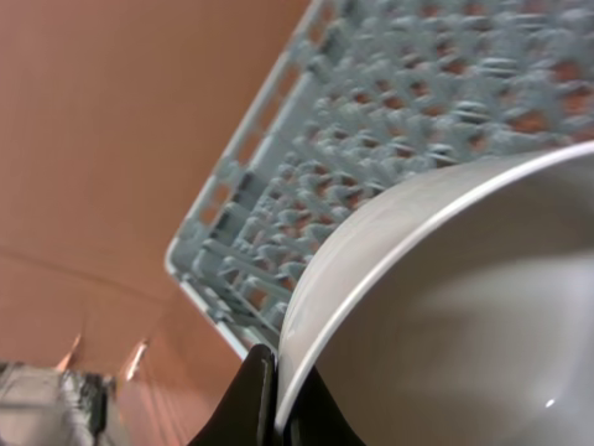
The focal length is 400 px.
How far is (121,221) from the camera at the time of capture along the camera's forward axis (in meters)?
0.56

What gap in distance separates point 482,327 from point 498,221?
0.04 m

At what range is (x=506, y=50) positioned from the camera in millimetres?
388

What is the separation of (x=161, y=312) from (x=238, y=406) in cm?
63.2

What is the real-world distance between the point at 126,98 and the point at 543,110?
0.46 m

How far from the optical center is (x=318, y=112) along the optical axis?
0.53 metres

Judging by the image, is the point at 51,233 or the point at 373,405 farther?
the point at 51,233

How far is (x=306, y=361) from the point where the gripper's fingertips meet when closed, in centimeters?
3.1

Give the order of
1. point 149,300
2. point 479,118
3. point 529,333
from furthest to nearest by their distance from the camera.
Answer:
point 149,300, point 479,118, point 529,333

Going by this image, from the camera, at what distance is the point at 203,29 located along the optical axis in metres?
0.53

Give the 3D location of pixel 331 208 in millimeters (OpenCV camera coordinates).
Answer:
(39, -17, 473)

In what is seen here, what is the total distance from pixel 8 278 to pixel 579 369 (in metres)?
0.59

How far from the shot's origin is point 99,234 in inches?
21.40

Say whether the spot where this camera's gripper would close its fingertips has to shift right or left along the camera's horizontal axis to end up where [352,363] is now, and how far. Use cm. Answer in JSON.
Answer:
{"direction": "right", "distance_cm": 2.1}

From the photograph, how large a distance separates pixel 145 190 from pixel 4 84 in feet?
0.67

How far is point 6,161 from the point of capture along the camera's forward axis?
1.474ft

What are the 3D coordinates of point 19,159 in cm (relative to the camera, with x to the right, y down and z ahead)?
(-32.7, -7.5, 45.6)

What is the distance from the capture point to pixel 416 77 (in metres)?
0.45

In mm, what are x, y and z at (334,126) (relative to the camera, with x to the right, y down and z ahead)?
(47, -121, 508)

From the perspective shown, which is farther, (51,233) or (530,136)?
(51,233)

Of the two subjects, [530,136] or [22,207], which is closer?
[530,136]

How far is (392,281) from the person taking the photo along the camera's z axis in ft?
0.38

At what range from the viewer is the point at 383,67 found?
0.48 m

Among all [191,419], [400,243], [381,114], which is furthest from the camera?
[191,419]

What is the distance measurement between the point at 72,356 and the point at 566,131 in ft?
2.19

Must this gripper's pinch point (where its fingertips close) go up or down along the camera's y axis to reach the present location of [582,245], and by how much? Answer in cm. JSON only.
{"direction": "up", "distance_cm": 2.8}

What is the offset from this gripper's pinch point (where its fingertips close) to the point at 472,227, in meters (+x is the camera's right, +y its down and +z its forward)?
(0.053, -0.033, 0.016)
